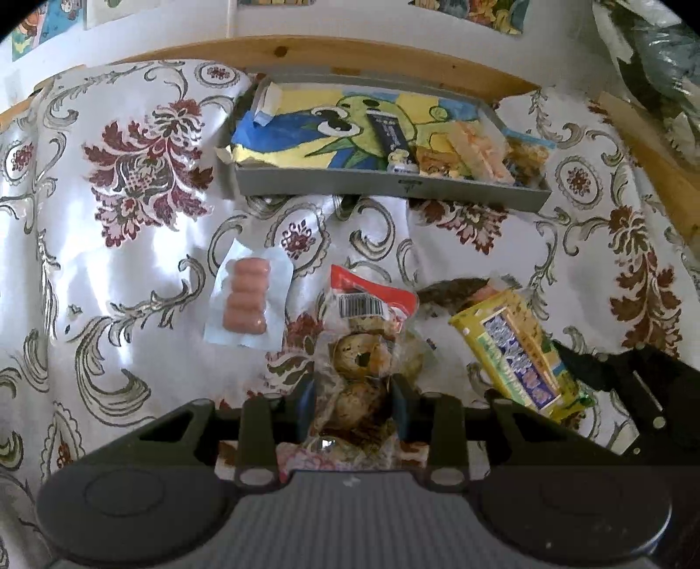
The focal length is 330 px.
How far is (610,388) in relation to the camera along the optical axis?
0.462 ft

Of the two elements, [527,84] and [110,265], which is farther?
[527,84]

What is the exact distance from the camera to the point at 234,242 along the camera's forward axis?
26.8 cm

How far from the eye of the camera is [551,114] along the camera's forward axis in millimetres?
367

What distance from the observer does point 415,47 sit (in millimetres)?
402

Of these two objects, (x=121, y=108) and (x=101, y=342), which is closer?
(x=101, y=342)

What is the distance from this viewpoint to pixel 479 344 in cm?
20.1

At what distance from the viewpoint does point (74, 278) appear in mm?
181

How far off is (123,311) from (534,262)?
15.89 inches

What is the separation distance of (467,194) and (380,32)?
378 mm

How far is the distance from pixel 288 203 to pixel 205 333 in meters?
0.153

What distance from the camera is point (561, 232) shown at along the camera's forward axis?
0.322 metres

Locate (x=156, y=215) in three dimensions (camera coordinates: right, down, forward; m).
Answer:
(-0.183, -0.082, 0.253)

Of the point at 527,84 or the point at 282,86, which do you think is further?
the point at 527,84

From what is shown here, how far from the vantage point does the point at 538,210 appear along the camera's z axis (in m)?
0.342

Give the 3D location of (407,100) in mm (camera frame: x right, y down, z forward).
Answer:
(84, -318, 432)

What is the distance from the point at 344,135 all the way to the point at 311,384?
1.126ft

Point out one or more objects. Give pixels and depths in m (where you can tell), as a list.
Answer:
- grey tray (385, 188): 0.307 m
- white cloth (110, 263): 0.216 m
- sausage pack (247, 302): 0.250 m
- counter (306, 219): 0.302 m
- crinkly clear pastry bag (363, 350)
